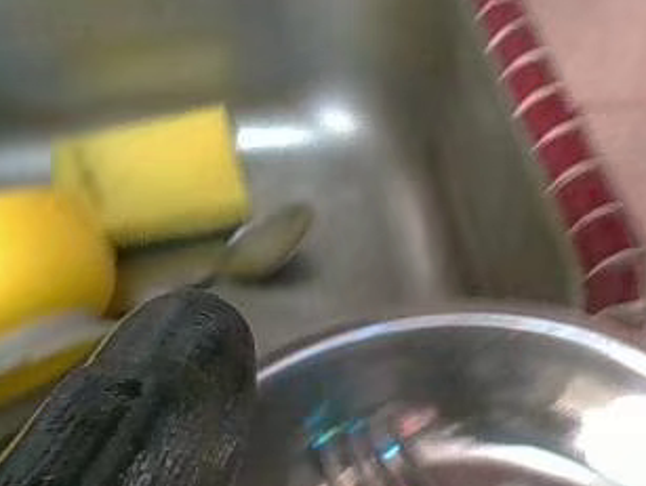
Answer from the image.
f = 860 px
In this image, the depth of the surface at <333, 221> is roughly 0.453 m.
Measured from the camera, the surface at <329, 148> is 0.474 m away.
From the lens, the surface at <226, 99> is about 0.473 m away.
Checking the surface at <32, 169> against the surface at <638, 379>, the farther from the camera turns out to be the surface at <32, 169>.
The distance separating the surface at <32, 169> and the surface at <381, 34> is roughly 0.198 m.
